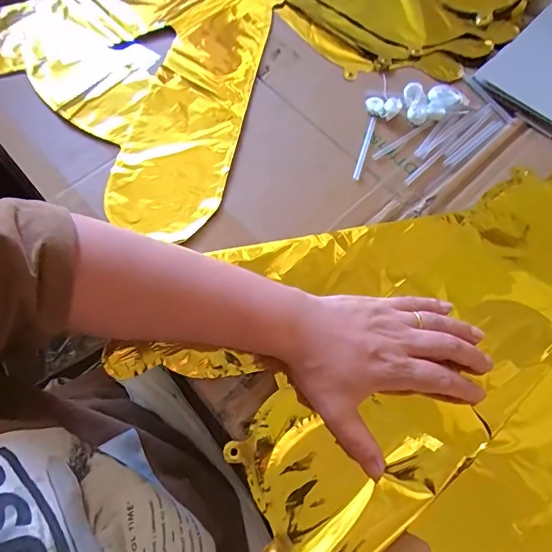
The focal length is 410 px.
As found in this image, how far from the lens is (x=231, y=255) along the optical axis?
0.36m

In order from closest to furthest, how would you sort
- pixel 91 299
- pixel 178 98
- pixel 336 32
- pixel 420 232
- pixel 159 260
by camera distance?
pixel 91 299, pixel 159 260, pixel 420 232, pixel 178 98, pixel 336 32

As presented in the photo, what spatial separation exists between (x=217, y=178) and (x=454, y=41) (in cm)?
32.9

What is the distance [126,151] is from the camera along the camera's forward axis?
397 mm

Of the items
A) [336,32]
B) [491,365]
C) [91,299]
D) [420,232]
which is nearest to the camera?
[91,299]

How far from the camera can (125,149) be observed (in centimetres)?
39.7

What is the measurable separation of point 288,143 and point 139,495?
0.33m

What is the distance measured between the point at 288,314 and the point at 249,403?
0.266 ft

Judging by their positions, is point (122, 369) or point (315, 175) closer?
point (122, 369)

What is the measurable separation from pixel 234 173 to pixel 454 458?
30.2cm

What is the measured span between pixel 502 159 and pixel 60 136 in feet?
1.46

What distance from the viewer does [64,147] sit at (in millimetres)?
402

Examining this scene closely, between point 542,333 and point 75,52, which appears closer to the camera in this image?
point 542,333

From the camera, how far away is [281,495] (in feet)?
0.97

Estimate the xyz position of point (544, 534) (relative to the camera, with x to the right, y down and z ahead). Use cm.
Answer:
(18.3, 17.6, 29.2)

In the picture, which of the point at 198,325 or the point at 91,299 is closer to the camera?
the point at 91,299

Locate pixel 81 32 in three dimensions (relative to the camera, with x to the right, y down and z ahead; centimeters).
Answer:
(-22.0, -27.7, 45.3)

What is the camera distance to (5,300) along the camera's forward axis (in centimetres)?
22.8

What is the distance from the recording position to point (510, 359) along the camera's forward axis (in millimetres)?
337

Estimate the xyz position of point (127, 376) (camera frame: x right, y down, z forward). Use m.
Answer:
(-0.118, 0.079, 0.330)

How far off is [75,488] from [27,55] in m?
0.48

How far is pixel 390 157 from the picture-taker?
1.340 ft

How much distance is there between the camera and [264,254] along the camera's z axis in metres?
0.36
